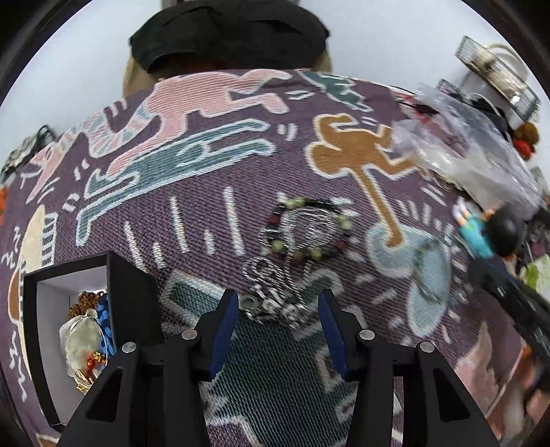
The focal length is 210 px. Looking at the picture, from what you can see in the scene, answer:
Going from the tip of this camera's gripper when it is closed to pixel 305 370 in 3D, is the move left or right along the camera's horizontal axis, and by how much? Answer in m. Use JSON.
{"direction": "right", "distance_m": 0.020}

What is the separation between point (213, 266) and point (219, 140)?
0.434ft

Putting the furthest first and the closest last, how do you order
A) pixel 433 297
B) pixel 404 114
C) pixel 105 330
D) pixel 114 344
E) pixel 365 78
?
pixel 365 78
pixel 404 114
pixel 433 297
pixel 105 330
pixel 114 344

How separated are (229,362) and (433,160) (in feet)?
0.889

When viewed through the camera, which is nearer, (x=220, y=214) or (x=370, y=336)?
(x=370, y=336)

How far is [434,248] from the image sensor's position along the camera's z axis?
17.5 cm

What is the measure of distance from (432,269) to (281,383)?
17.0 cm

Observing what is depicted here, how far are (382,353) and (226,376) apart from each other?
101 millimetres

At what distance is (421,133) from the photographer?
0.209m

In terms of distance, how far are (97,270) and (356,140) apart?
10.91 inches

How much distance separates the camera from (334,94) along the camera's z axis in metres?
0.267

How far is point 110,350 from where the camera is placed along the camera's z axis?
0.298 ft

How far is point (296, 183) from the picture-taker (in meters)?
0.184

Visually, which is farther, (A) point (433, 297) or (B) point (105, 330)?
(A) point (433, 297)

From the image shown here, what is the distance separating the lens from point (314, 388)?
0.385 feet

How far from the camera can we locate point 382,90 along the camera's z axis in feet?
0.970

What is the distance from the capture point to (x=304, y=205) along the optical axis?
0.173m

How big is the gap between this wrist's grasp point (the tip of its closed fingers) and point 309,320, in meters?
0.032

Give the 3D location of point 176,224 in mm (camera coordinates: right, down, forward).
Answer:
(-80, -12, 155)

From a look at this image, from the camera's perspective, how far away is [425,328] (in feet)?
0.460

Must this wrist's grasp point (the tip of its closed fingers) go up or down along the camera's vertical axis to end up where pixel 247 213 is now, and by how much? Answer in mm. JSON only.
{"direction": "up", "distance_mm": 55}

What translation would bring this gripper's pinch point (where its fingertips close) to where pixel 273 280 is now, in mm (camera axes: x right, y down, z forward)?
(-2, -6, 15)

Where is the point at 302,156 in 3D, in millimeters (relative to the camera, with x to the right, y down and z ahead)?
(25, -82, 198)

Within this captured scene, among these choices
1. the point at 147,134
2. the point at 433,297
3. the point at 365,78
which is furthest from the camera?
the point at 365,78

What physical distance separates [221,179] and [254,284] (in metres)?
0.096

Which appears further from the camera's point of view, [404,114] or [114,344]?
[404,114]

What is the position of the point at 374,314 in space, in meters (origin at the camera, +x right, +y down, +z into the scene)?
(0.075, 0.058, 0.143)
